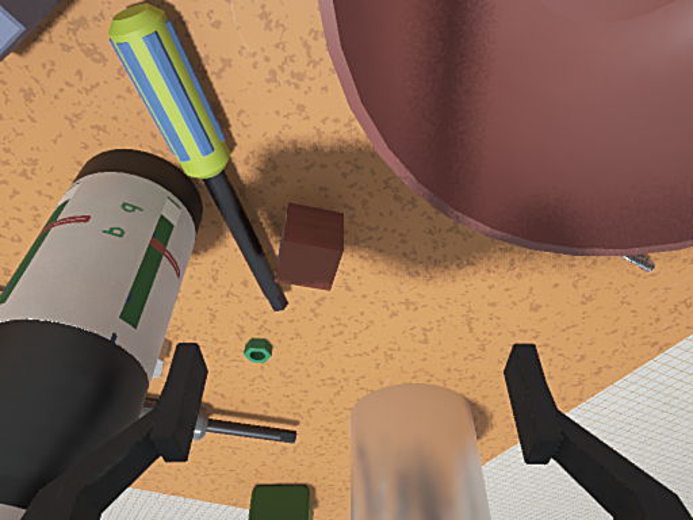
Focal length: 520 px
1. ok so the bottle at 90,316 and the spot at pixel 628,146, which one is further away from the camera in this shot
The spot at pixel 628,146, it's more distant.
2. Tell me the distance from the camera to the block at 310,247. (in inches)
7.7 inches or so.
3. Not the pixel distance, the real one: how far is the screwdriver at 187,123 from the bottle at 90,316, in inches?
Around 2.6 inches, point to point.
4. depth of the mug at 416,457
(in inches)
Looks like 10.6 inches.
